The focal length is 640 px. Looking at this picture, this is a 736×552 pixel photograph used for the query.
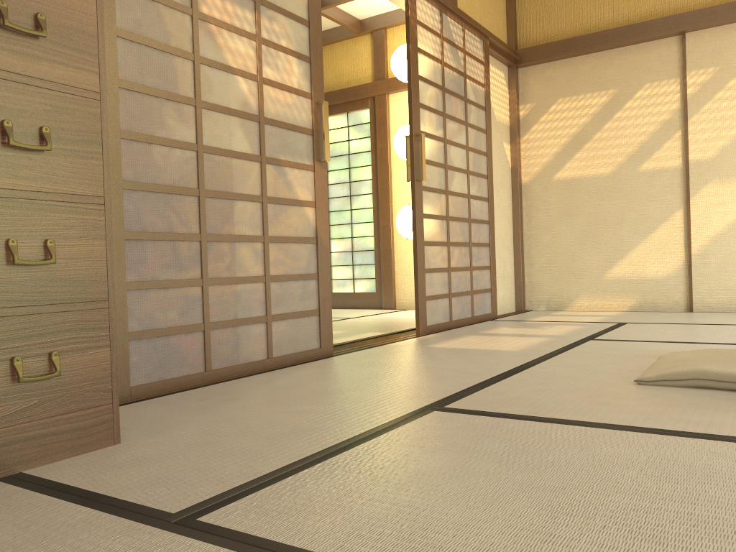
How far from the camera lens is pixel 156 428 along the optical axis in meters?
1.84

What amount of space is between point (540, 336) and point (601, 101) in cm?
272

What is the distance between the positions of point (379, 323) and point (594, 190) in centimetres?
224

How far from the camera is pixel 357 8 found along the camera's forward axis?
6363mm

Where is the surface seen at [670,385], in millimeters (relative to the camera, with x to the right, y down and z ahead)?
(1033, 375, 2179)

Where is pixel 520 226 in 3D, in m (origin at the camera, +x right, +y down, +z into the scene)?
(1.38, -0.45, 5.79)

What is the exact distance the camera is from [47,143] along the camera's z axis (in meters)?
1.52

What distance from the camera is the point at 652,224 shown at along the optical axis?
5.27 metres

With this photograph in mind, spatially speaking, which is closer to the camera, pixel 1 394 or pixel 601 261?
pixel 1 394

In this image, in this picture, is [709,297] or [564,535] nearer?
[564,535]

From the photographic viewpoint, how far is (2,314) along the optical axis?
1438mm

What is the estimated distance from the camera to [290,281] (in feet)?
9.94

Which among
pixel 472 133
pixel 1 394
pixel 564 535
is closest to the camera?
pixel 564 535

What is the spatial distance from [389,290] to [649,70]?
10.1ft

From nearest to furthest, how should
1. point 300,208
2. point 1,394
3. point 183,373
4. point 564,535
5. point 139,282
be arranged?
point 564,535, point 1,394, point 139,282, point 183,373, point 300,208

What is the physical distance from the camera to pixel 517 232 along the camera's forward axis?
580 centimetres

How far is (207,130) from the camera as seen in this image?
8.57 ft

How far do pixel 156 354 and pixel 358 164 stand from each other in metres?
4.76

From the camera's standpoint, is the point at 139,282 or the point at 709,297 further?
the point at 709,297

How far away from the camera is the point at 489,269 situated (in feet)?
16.6

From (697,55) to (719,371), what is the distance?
388 cm

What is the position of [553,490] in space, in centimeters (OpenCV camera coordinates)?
(36, 41, 123)

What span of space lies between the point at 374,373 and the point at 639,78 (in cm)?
402
